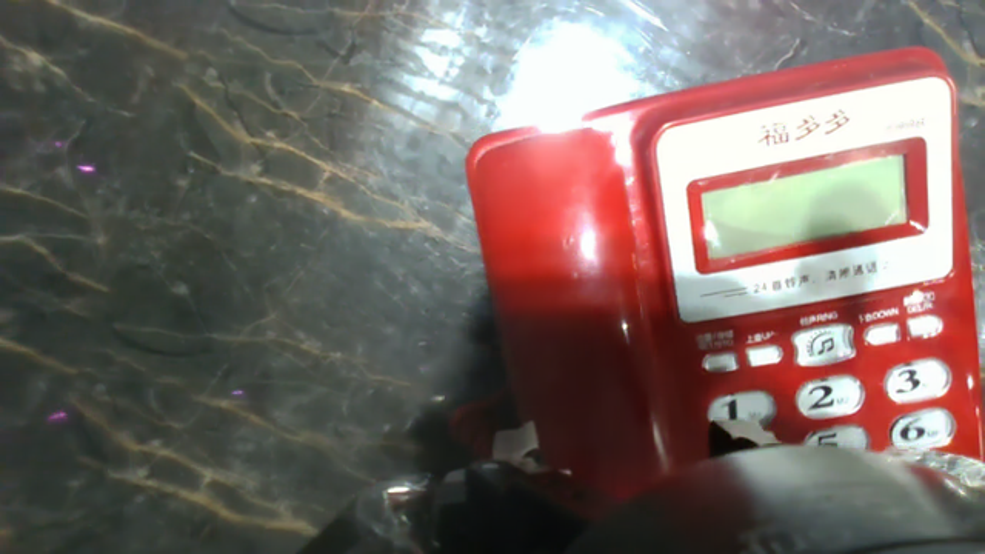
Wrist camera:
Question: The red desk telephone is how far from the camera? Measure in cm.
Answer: The depth of the red desk telephone is 23 centimetres.

